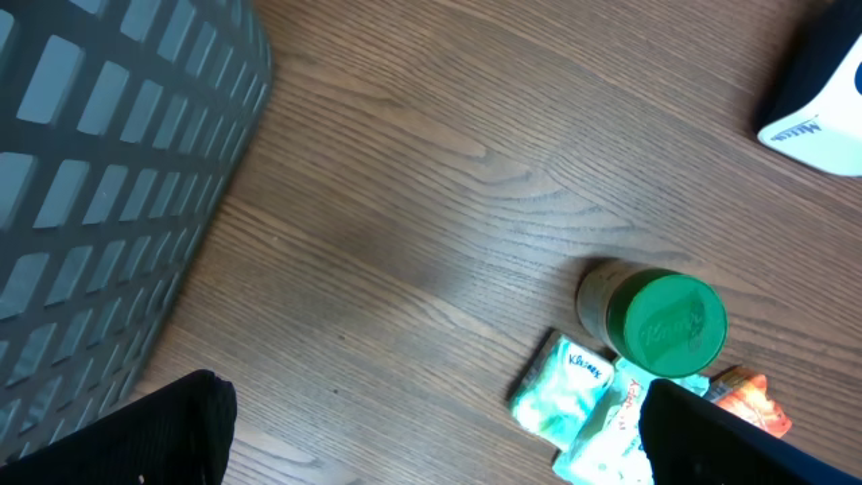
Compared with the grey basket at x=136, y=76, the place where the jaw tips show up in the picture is lower.
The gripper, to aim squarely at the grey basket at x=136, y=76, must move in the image up.
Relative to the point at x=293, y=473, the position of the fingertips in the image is higher.
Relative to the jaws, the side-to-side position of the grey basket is 11.0 centimetres to the left.
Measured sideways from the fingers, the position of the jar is 13.4 centimetres to the right.
